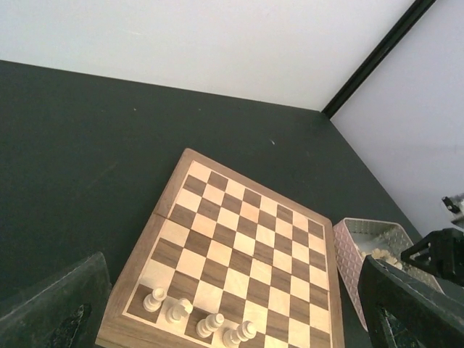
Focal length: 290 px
fingertip approach offset of the pale pawn near (154, 300) (centimeters) = 12
remaining stroke from the fingertips to the board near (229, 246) (centimeters) = 22
the pale pawn near (154, 300) lateral displacement from the jaws (centimeters; use signs: + is right) = -8
